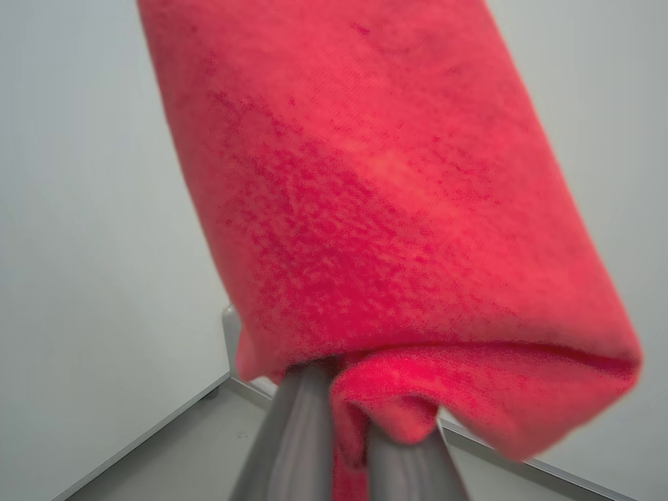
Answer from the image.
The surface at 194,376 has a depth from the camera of 71.4 cm.
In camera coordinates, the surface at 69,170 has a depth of 44.3 cm.
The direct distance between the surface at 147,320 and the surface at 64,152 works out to 29.7 cm.
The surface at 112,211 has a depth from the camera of 50.1 cm.
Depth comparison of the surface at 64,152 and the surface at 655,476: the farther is the surface at 655,476.
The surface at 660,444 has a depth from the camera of 48.4 cm.
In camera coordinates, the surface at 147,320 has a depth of 59.2 cm.
